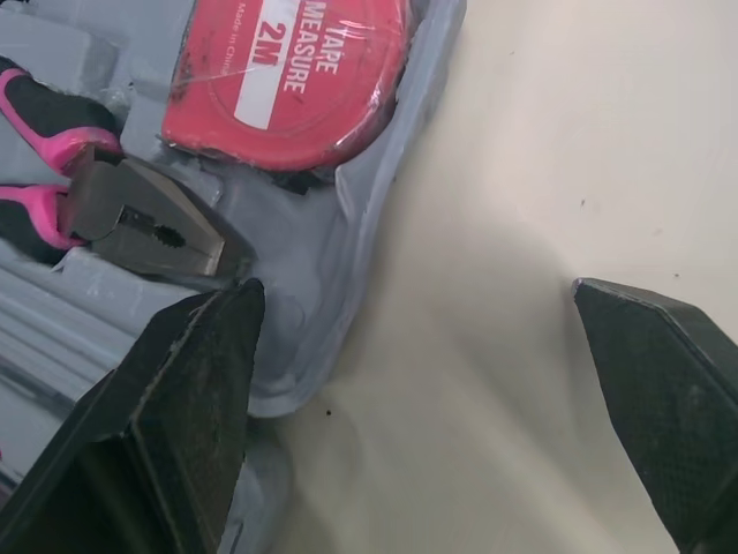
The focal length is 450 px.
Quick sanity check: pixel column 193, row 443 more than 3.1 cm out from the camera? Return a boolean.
True

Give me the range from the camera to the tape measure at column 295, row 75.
9.3 cm.

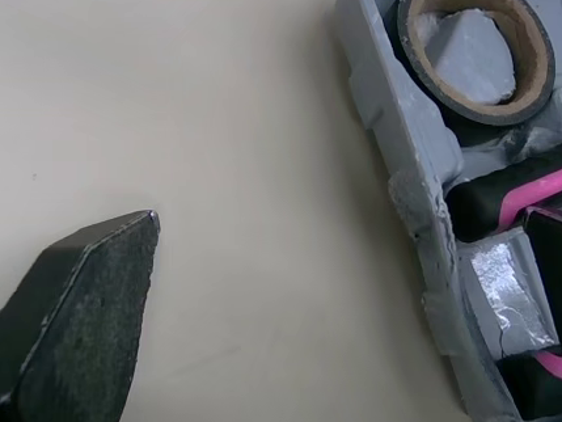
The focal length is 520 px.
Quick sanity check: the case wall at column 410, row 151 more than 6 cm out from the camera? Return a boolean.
True

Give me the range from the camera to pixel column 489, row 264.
10.5 cm.

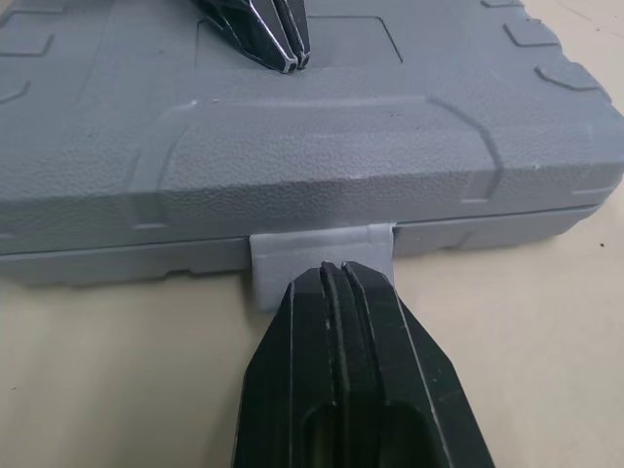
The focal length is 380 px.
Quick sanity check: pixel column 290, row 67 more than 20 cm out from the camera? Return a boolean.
False

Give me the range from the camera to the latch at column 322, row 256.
9.7 cm.

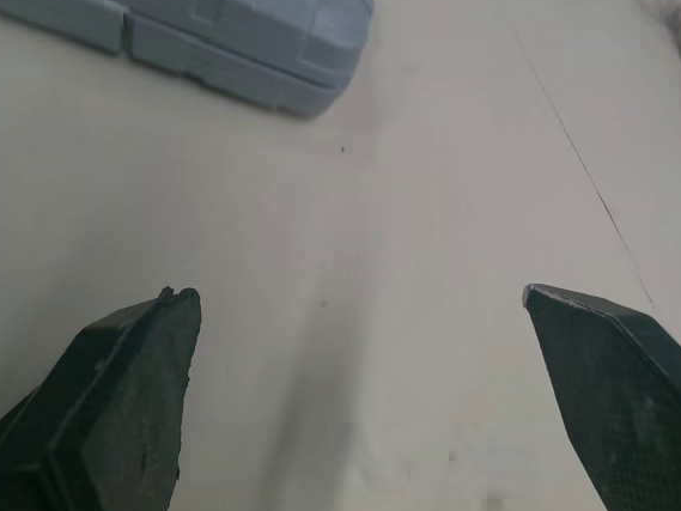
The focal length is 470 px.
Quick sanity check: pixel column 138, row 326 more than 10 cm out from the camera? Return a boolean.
False

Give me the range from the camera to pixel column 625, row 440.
6.8 cm.

